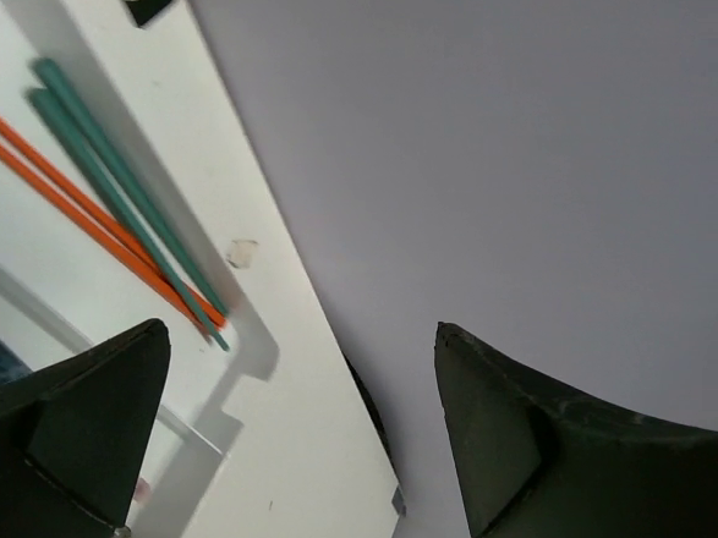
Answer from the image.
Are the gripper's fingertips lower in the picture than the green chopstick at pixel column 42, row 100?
yes
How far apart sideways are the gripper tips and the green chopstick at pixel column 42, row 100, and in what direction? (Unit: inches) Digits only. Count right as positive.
-4.3
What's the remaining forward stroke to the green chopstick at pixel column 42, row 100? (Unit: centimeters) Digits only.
9.9
